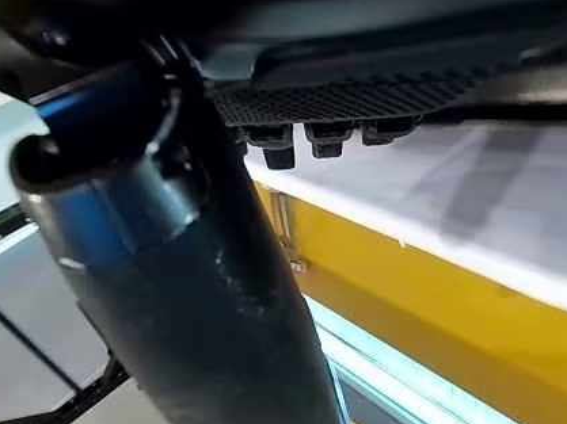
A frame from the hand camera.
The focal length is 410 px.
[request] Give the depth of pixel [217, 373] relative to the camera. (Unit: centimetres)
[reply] 6.8 cm
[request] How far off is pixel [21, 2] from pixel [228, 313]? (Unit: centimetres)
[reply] 4.7 cm
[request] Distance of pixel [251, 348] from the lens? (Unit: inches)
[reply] 2.7 in
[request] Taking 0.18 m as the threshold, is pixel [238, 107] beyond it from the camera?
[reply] No
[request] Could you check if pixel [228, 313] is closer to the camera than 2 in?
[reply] No
